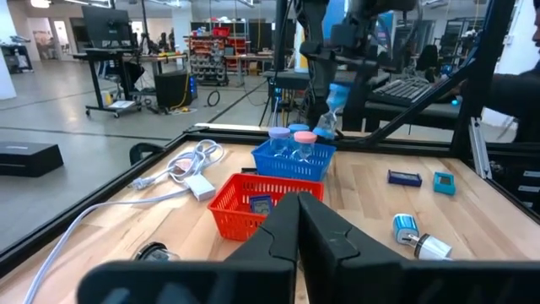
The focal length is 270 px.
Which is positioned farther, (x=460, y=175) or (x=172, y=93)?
(x=172, y=93)

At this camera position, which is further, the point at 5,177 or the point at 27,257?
the point at 5,177

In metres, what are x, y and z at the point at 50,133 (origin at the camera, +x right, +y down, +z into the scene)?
(-2.807, -0.272, 3.415)

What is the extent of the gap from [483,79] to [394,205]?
399 mm

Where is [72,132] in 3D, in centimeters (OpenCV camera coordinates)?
(-255.8, -28.7, 347.1)

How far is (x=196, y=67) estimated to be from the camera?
16.288 feet

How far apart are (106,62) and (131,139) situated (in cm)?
153.6

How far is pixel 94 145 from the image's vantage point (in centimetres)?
307.3

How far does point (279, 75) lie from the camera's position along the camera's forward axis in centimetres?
112.9

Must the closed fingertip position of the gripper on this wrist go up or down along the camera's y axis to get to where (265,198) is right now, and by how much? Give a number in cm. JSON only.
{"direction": "down", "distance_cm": 5.0}

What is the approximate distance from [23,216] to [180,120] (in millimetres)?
2305

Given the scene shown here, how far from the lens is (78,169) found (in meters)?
2.517

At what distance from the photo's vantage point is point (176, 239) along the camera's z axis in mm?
394

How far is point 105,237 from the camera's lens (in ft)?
1.293

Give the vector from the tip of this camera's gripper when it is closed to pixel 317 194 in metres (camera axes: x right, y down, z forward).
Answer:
(0.060, 0.043, 0.316)

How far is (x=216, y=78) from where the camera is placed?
16.910 ft

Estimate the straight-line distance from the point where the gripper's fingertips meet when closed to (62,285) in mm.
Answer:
354

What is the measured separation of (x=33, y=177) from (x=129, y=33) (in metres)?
2.309

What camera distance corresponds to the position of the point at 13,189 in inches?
85.63

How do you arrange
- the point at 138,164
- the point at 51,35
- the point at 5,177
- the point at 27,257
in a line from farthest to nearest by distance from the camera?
the point at 51,35
the point at 5,177
the point at 138,164
the point at 27,257

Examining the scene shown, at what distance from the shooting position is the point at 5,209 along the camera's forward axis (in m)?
1.924

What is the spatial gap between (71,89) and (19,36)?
107.4 centimetres

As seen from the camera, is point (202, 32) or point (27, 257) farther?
point (202, 32)

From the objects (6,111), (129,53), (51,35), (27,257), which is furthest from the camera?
(51,35)

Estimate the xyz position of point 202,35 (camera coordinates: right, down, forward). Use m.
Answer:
(-1.229, -2.096, 4.811)

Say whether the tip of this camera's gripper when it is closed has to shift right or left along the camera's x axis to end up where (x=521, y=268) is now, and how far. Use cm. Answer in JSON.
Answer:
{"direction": "right", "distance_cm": 2.2}

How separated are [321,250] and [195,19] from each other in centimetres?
539.7
